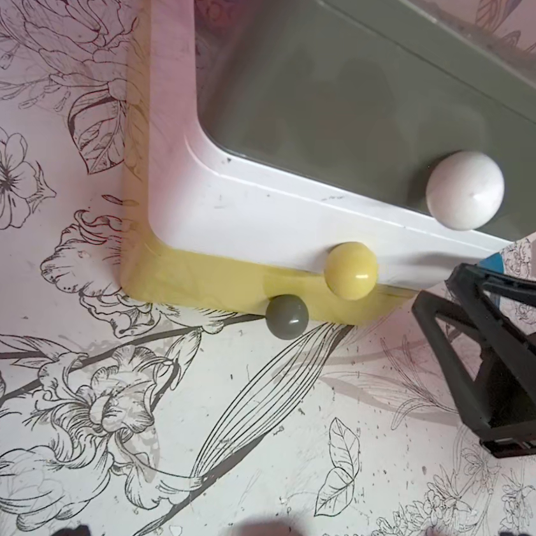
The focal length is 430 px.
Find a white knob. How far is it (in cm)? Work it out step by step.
Position in the image: (466, 178)
Endpoints: (426, 190), (503, 190)
Size in pixels = 503 - 426 = 77 px
True size ≈ 3.1 cm
Distance from the camera = focal length * true size / size in pixels = 430 * 3.1 / 77 = 17.3 cm
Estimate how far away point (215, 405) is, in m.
0.275
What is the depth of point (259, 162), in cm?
16.7
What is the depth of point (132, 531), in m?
0.231
